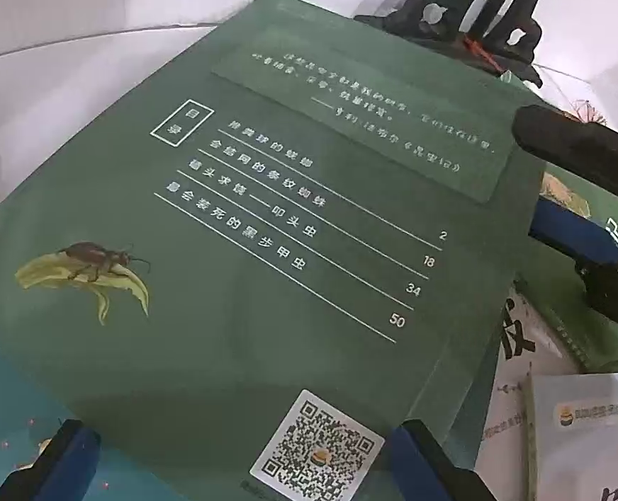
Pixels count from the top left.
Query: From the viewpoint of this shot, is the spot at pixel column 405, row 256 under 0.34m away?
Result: yes
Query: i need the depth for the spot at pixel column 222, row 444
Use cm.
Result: 10.9cm
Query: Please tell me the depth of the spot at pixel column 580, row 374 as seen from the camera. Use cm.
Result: 17.1cm
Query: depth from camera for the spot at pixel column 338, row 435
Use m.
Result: 0.117m
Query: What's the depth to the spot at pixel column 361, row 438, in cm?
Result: 11.8cm
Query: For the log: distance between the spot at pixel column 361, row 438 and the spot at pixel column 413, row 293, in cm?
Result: 5.1cm
